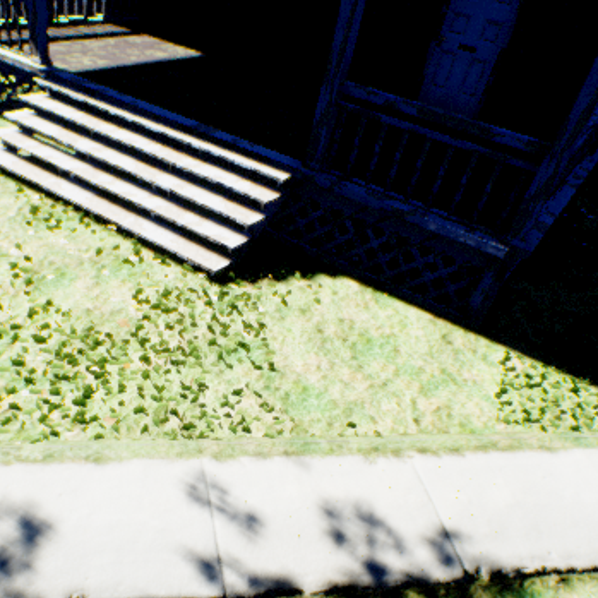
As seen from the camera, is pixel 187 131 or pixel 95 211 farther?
pixel 187 131

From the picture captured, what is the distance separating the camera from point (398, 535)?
396 centimetres

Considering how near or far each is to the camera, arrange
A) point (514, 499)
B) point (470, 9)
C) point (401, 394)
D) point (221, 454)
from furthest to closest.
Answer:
point (470, 9) → point (401, 394) → point (514, 499) → point (221, 454)

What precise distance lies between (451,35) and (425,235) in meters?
5.50

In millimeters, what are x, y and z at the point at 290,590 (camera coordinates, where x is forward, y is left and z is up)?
(3364, 47, -1919)

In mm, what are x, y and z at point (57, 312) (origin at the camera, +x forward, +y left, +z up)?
(5447, 2497, -144)

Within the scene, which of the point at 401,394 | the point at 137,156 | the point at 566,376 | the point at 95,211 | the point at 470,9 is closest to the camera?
the point at 401,394

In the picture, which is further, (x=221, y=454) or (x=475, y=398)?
(x=475, y=398)

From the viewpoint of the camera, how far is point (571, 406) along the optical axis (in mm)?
6034

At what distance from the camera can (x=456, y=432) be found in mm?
5268

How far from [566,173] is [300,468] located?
5.90 meters

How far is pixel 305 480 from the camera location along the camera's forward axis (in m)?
4.20

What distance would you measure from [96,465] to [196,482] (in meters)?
0.77

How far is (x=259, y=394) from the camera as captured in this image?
5.03m

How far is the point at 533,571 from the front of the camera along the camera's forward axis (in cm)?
398

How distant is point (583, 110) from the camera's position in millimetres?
5741

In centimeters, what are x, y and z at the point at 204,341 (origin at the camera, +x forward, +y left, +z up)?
(560, 98, -46)

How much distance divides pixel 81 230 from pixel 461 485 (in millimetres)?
5405

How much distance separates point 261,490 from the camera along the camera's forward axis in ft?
13.2

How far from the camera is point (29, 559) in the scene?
10.1 ft

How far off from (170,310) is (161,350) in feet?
2.34

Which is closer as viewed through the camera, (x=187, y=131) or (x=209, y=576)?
(x=209, y=576)

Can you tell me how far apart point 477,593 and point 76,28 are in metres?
12.7
